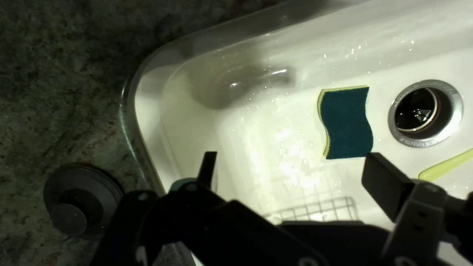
How wide should I open the fingers to get around the sponge? Give it in mm. Answer in a sentence. -> A grasp on the sponge requires a jaw opening of about 71 millimeters.
